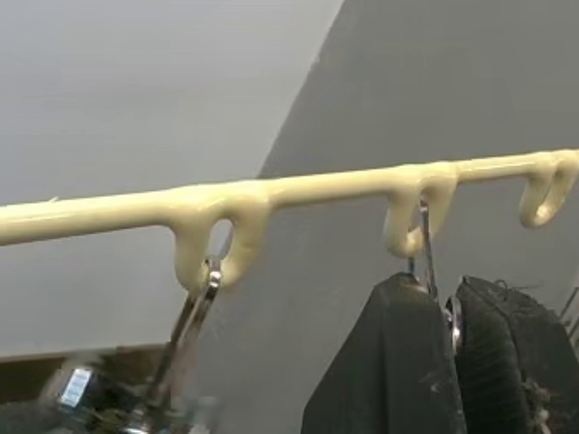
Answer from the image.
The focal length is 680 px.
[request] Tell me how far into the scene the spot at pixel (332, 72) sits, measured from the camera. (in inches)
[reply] Around 36.0 inches.
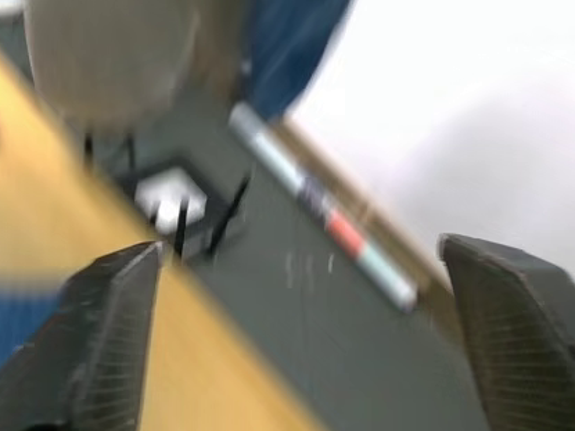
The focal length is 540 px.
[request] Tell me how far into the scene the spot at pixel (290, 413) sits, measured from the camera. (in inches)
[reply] Around 7.9 inches.
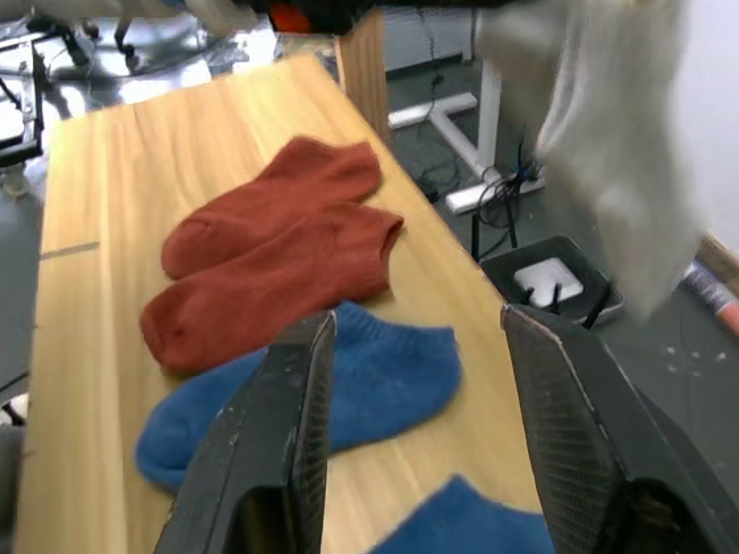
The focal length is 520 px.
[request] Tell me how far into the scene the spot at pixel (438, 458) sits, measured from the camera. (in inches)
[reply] Around 10.1 inches.
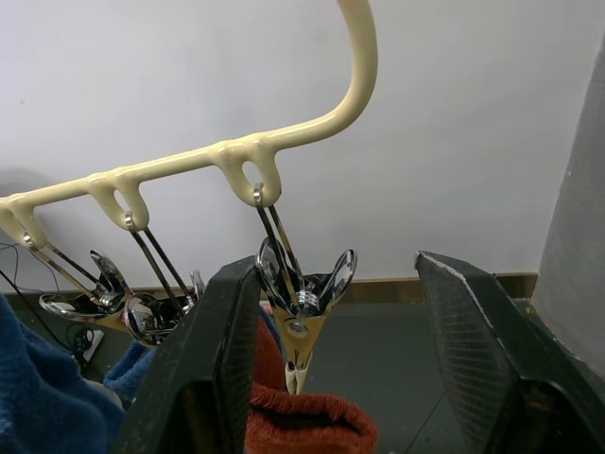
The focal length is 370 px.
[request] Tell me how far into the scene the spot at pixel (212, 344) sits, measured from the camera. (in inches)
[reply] Around 2.6 inches.
